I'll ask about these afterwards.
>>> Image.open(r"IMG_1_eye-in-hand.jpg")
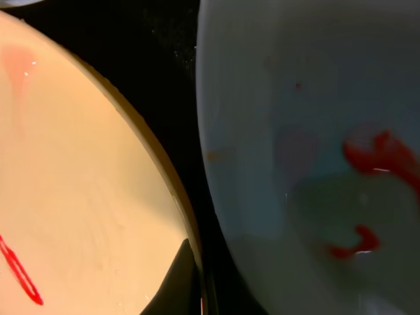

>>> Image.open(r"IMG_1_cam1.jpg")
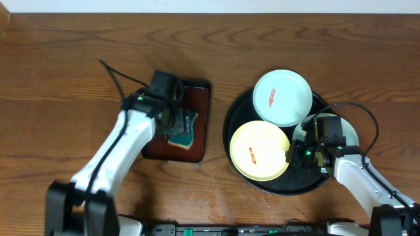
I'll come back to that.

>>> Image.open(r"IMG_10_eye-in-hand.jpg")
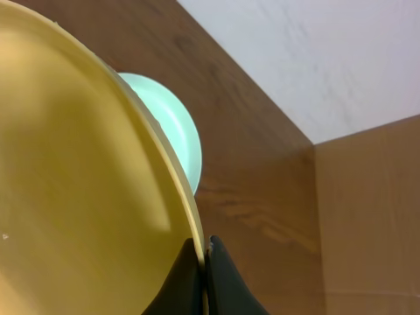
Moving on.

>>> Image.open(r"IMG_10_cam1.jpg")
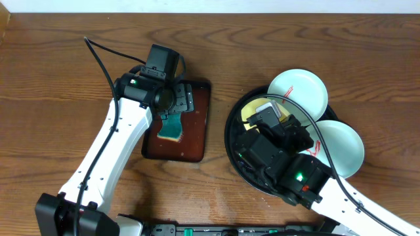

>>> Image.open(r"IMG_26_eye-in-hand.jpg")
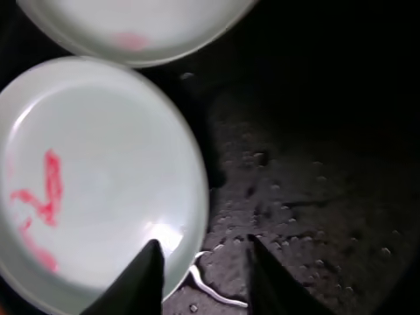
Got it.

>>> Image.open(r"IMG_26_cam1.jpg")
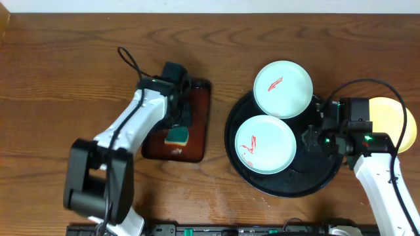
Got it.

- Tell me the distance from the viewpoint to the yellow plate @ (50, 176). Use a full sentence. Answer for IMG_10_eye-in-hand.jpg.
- The range from the camera to the yellow plate @ (50, 176) is 124 millimeters.
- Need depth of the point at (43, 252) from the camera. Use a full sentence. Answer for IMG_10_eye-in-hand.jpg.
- The estimated depth of the point at (43, 252) from the camera is 132 millimeters.
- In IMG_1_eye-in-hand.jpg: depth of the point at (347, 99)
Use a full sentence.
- The point at (347, 99) lies at roughly 69 millimeters from the camera.
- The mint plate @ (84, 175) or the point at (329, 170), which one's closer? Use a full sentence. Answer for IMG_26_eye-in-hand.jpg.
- The point at (329, 170) and the mint plate @ (84, 175) differ in depth, and the closer of them is the point at (329, 170).
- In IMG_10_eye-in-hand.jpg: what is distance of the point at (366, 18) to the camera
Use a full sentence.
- The point at (366, 18) has a depth from the camera of 545 millimeters.
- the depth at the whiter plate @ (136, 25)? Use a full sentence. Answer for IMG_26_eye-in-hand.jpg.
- The whiter plate @ (136, 25) appears at a camera distance of 183 millimeters.
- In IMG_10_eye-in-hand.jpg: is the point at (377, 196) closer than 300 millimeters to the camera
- no
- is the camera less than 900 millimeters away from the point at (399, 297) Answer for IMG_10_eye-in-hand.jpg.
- yes
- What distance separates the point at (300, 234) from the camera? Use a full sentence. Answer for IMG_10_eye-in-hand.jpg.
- From the lens, the point at (300, 234) is about 667 millimeters away.
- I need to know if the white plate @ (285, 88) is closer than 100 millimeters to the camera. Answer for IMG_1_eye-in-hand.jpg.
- yes
